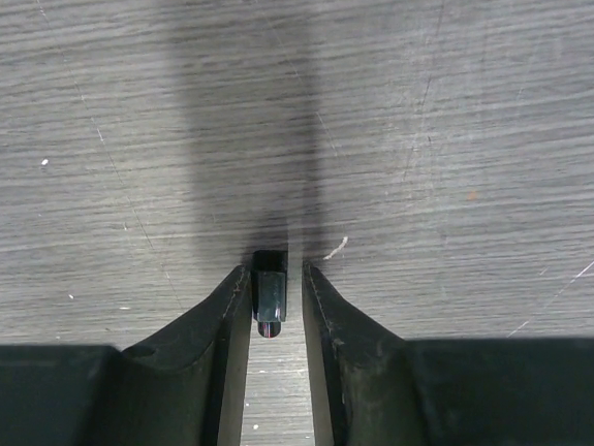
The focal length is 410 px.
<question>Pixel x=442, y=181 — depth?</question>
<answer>The estimated depth of pixel x=442, y=181 from the camera is 13.1 centimetres.</answer>
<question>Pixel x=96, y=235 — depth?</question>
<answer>The estimated depth of pixel x=96, y=235 from the camera is 14.3 centimetres.</answer>
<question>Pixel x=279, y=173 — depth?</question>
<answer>The estimated depth of pixel x=279, y=173 from the camera is 13.0 centimetres.</answer>
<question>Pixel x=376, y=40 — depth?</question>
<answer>The estimated depth of pixel x=376, y=40 from the camera is 11.0 centimetres.</answer>
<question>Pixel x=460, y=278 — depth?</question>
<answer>The estimated depth of pixel x=460, y=278 from the camera is 15.1 centimetres.</answer>
